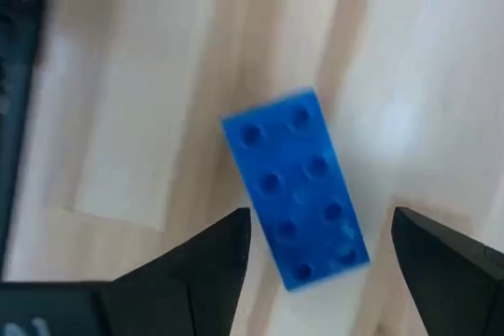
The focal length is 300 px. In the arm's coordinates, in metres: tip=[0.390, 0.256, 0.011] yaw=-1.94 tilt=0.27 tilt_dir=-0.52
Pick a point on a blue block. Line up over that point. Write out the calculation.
Blue block: pixel (295, 187)
Going straight down, the gripper lands at: (323, 220)
Error right in the image ≈ -0.011 m
Error up in the image ≈ 0.014 m
Image right, in the arm's axes = (cos(yaw), sin(yaw)) = (cos(-1.94), sin(-1.94)) = (-0.361, -0.933)
Image up, in the arm's axes = (-sin(yaw), cos(yaw)) = (0.933, -0.361)
Move = error right × image right + error up × image up = -0.011 × (-0.361, -0.933) + 0.014 × (0.933, -0.361) = (0.017, 0.005) m
Goal = tip + move = (0.390, 0.256) + (0.017, 0.005) = (0.407, 0.261) m
Distance to move = √(0.017² + 0.005²) = 0.018 m
Lined up to begin with (within 0.02 m)? 0.018 < 0.02, so yes
